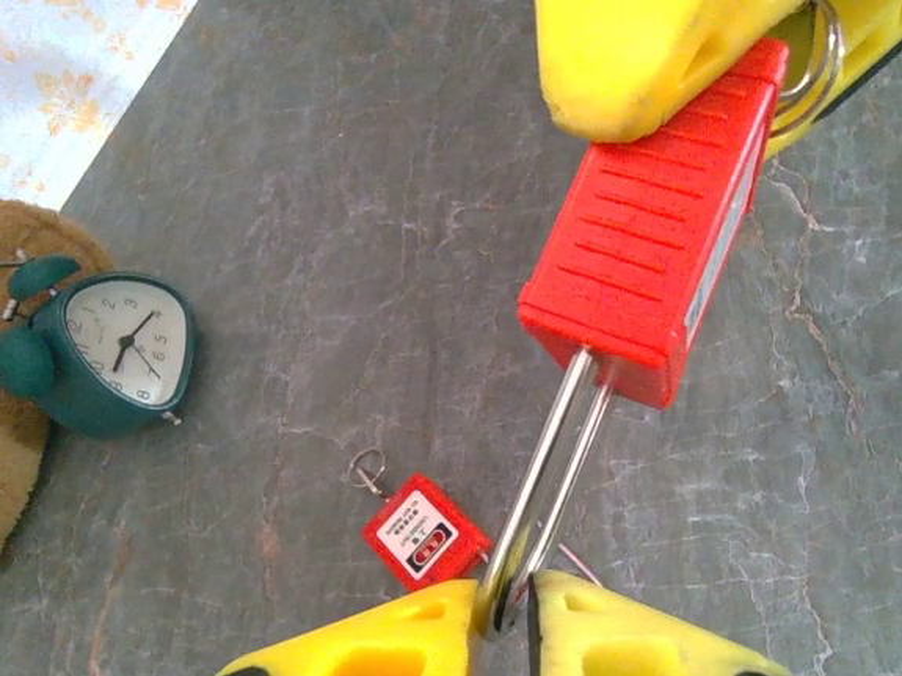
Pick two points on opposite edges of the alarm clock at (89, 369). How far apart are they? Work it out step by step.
True span ≈ 9.1 cm
Endpoints: (75, 432), (112, 271)
Apparent span = √((112 - 75)² + (432 - 271)²) = 165 px
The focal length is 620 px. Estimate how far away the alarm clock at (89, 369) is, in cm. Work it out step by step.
Distance = focal length · true span / apparent span = 620 · 9.1 / 165 = 34.2 cm
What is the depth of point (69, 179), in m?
0.514
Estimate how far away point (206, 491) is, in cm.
34.1
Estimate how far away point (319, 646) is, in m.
0.070
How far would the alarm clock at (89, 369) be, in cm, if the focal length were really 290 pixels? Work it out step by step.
Distance = focal length · true span / apparent span = 290 · 9.1 / 165 = 16.0 cm
